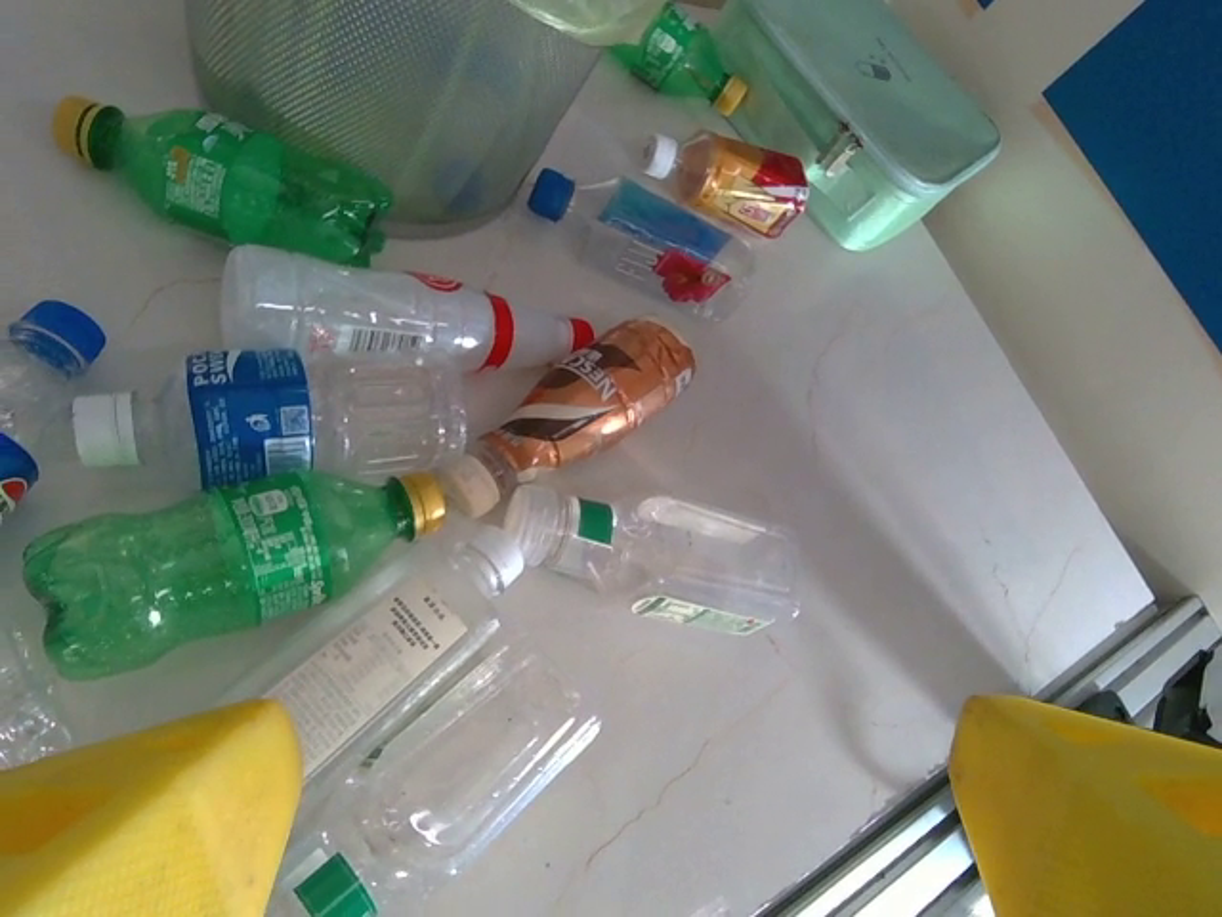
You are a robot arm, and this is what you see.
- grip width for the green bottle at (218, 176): 2.2 in
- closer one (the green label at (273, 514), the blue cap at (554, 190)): the green label
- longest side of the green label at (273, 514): 2.2 in
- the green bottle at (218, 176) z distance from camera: 14.3 in
